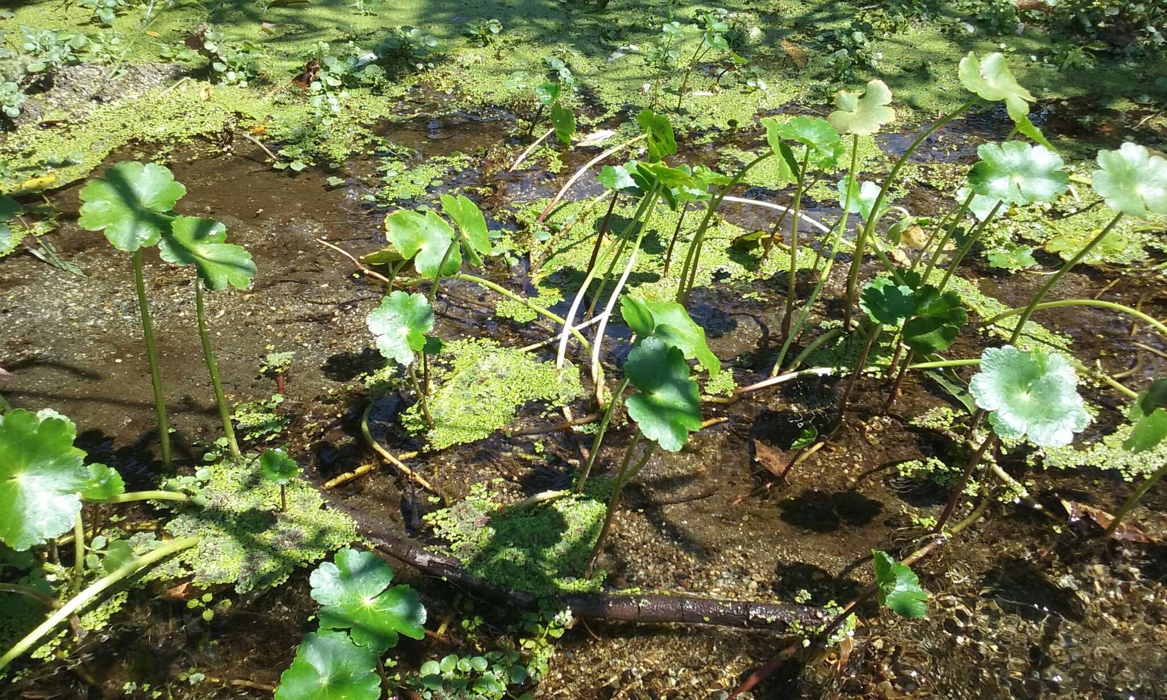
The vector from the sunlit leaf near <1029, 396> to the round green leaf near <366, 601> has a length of 34.5 cm.
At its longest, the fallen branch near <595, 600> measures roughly 26.9 cm.
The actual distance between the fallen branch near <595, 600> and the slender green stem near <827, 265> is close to 32.7 cm.
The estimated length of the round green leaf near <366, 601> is 6.0 cm.
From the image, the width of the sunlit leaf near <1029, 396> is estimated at 6.2 cm.
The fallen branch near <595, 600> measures 1.4 cm across.
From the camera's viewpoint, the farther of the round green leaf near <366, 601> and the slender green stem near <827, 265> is the slender green stem.
